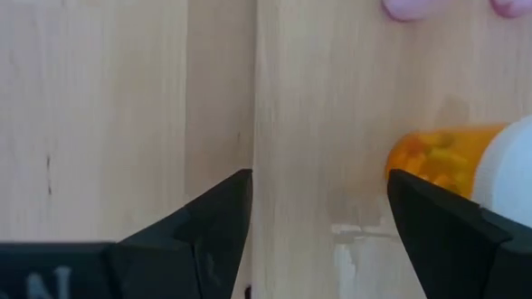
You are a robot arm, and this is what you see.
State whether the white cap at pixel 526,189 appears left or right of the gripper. Right
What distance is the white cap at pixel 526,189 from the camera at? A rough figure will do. ~3 in
